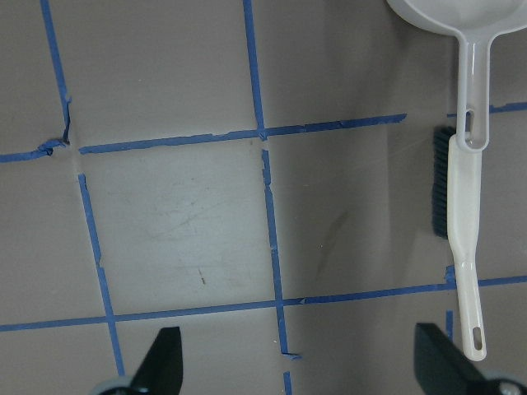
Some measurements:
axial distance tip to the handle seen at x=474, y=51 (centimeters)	26.8
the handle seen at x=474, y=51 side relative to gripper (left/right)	right
